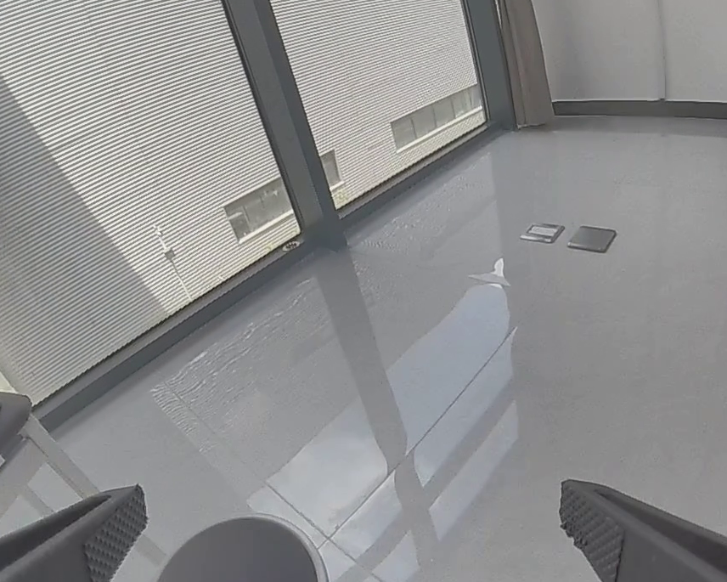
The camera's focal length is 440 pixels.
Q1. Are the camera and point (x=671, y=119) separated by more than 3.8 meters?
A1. no

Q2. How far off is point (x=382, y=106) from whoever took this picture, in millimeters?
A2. Its depth is about 1872 millimeters.

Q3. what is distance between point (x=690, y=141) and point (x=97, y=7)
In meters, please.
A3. About 2.412 meters.

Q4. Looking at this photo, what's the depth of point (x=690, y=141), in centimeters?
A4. It's roughly 169.1 centimeters from the lens.

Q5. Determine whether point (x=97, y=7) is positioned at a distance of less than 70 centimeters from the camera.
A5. no

